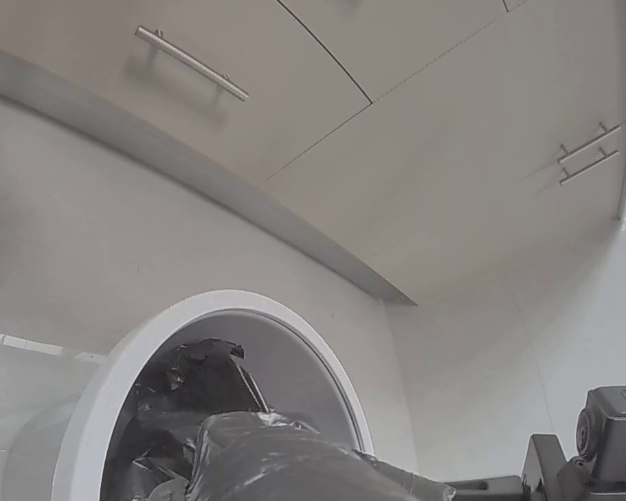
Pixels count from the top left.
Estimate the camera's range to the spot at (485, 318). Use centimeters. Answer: Approximately 106.0 centimeters.
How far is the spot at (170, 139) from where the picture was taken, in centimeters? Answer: I'd estimate 53.0 centimeters.
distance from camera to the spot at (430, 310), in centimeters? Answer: It's about 116.3 centimeters away.
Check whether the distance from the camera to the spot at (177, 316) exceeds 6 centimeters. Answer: Yes.
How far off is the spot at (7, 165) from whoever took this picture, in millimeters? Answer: 333 millimeters from the camera.
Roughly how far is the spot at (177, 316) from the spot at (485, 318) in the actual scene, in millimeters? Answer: Roughly 1086 millimeters in a straight line.
